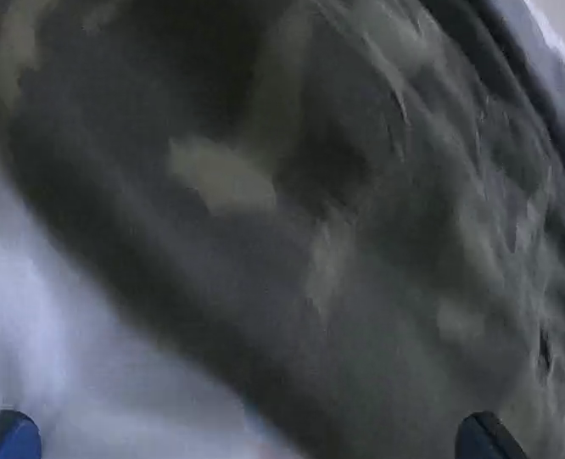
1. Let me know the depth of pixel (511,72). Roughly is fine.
39 centimeters.
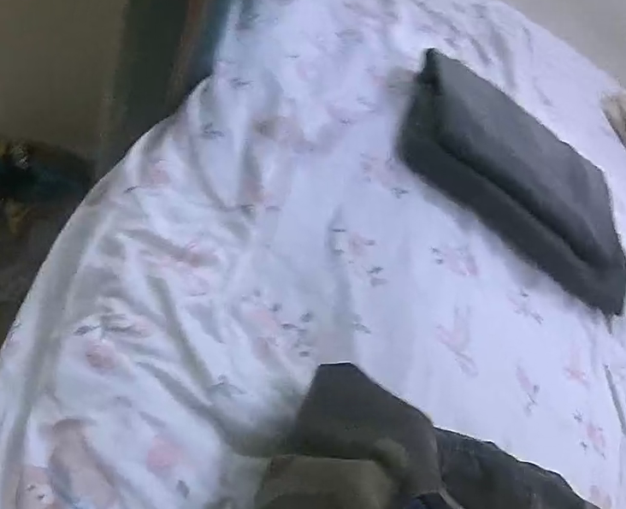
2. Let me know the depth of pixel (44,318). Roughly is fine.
30 centimeters.
